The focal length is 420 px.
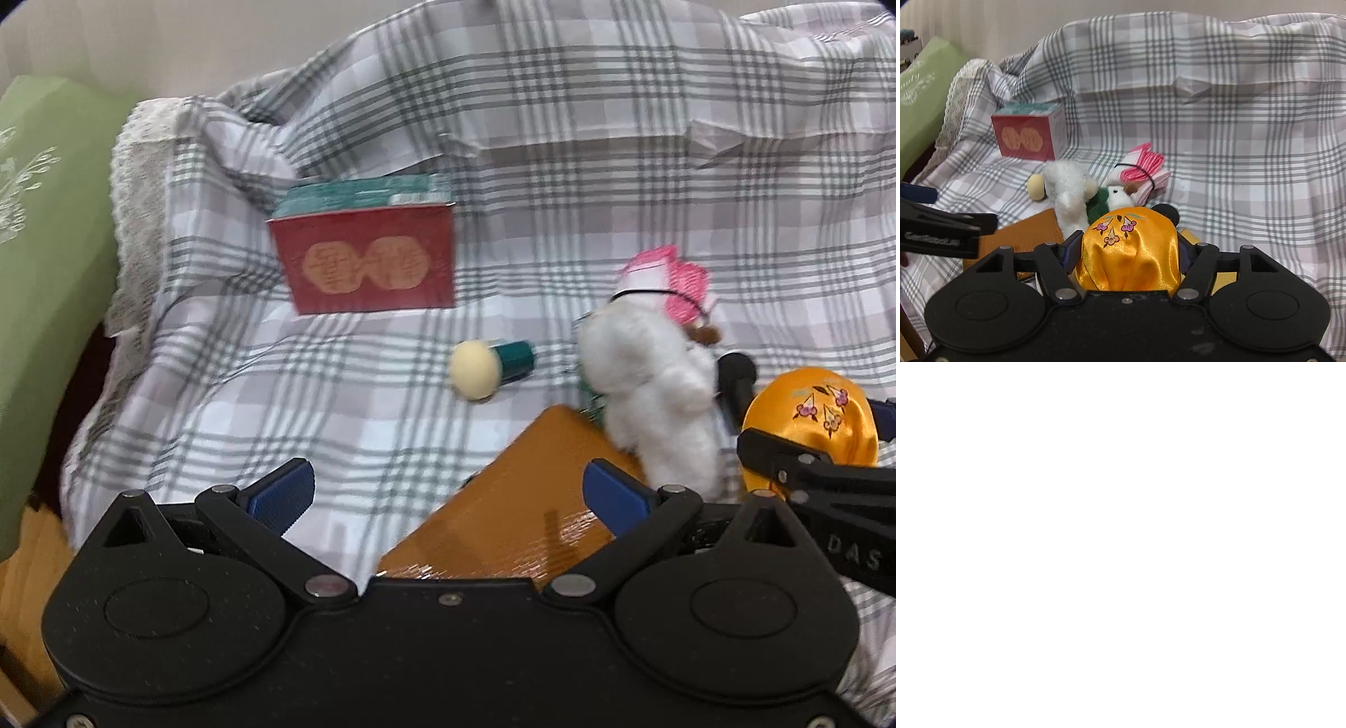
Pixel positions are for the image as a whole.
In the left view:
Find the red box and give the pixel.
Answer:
(367, 260)

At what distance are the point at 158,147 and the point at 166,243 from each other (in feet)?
0.30

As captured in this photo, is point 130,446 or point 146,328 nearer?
point 130,446

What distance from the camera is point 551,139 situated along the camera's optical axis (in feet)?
0.95

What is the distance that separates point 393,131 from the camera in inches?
12.01

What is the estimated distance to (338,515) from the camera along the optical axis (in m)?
0.22

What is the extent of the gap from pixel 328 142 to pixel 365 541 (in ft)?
0.98

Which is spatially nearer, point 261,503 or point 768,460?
point 261,503

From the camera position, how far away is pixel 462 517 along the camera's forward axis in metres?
0.20

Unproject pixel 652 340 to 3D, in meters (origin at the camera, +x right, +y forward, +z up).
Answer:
(0.090, 0.174, 0.012)

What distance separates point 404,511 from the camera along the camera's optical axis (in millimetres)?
218

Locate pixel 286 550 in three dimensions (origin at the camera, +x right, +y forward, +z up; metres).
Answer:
(-0.031, 0.068, -0.034)

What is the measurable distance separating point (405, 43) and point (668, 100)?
20.8cm

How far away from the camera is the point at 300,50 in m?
0.29

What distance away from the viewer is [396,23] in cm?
23.9

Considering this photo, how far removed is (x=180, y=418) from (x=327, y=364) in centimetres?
12.1

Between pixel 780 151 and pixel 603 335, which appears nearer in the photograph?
pixel 603 335

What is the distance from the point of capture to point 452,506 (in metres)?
0.20
